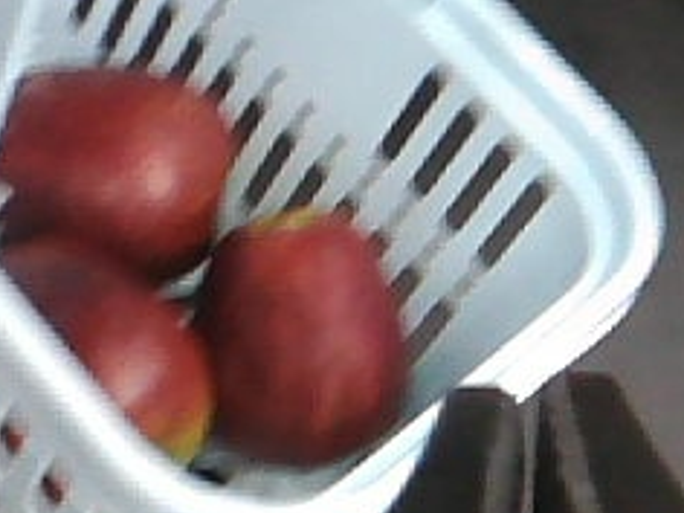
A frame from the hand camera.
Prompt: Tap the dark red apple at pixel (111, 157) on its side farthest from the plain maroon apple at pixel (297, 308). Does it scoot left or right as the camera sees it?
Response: Right

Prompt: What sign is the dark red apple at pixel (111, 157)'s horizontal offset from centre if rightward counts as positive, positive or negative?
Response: Negative

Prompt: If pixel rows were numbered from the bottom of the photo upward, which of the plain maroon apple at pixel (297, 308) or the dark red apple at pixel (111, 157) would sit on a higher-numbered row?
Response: The dark red apple

